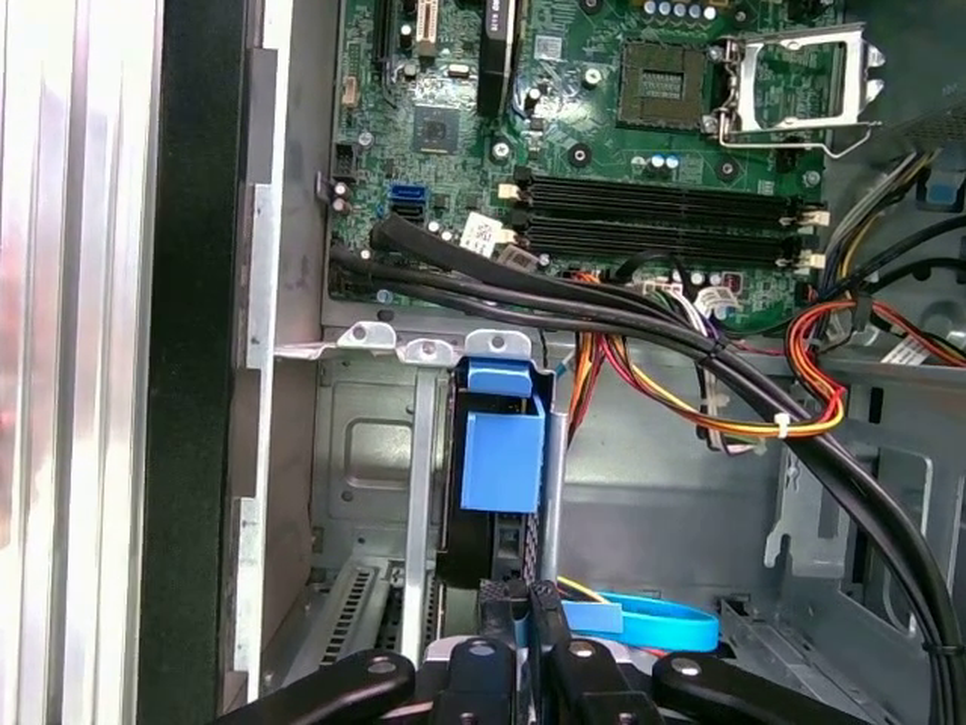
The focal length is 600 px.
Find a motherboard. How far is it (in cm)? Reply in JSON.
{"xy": [538, 132], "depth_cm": 29.2}
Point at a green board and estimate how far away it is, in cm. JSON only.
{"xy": [565, 41], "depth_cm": 29.2}
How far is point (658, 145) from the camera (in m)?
0.295
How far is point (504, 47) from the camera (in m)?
0.223
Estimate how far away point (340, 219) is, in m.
0.290
